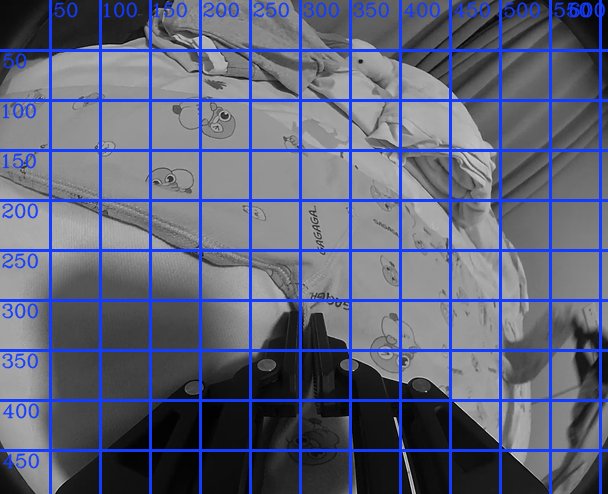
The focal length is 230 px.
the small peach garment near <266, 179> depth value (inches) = 5
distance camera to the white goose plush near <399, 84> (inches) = 21
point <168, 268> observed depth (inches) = 3
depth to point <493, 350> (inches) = 11
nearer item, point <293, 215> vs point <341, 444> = point <341, 444>
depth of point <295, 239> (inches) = 5
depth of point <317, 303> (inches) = 5
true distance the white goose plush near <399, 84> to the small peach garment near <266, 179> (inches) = 29
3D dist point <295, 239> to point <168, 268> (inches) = 3
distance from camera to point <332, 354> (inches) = 3
